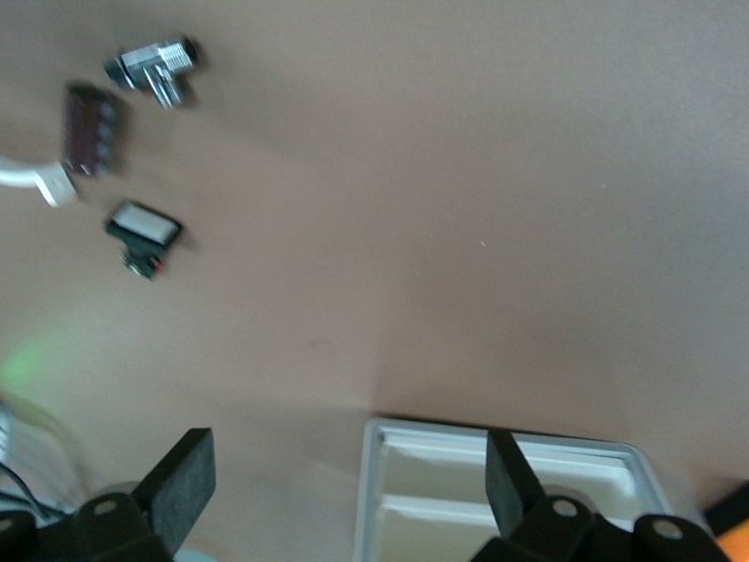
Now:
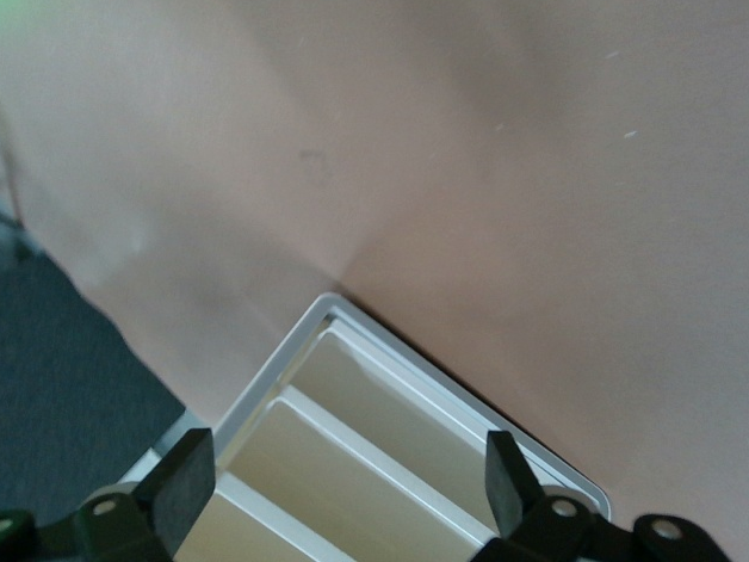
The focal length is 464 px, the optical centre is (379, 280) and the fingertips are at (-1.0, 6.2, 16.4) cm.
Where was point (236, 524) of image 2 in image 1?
out of view
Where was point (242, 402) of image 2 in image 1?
[364, 522]
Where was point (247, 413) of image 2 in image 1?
[371, 531]
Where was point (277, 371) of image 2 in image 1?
[372, 489]
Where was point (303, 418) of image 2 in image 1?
[412, 512]
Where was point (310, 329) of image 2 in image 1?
[376, 450]
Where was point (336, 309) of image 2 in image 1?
[382, 428]
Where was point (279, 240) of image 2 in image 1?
[319, 405]
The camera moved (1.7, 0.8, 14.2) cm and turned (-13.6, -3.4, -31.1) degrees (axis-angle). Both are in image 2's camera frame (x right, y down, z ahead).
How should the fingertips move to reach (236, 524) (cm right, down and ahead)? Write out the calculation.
In image 1: out of view, so can't triangulate
Depth by eye ≈ 26.4 cm
Right of the camera = (x - centre x) · depth / focal length = (236 - 379) · 26.4 / 464 = -8.1 cm
Down from the camera = (y - centre y) · depth / focal length = (524 - 280) · 26.4 / 464 = 13.9 cm
From the fingertips = (right, down, depth) - fingertips = (-8.1, 13.9, 26.4) - (-1.0, 6.2, 16.4) = (-7.1, 7.7, 10.0) cm
Between the fingers? no
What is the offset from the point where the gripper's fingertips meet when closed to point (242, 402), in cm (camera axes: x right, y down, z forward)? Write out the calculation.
In image 1: (364, 522)
Lens distortion: small
Corrected for the turn = (364, 522) rotated by (13.6, 3.4, 31.1) degrees = (306, 368)
Shift in x = 306 - 242 = 64 px
Pixels from centre = 306 - 379 = -73 px
Depth = (focal length · move right - pixels from centre · move ahead) / shift = (464 · 1.7 - (-73) · 14.2) / 64 = (788.8 - (-1036.6)) / 64 = 1825.4 / 64 = 28.5 cm
Right of the camera = (x - centre x) · depth / focal length = (242 - 379) · 28.5 / 464 = -8.4 cm
Down from the camera = (y - centre y) · depth / focal length = (402 - 280) · 28.5 / 464 = 7.5 cm
From the fingertips = (right, down, depth) - fingertips = (-8.4, 7.5, 28.5) - (-1.0, 6.2, 16.4) = (-7.4, 1.3, 12.1) cm
Between the fingers? no
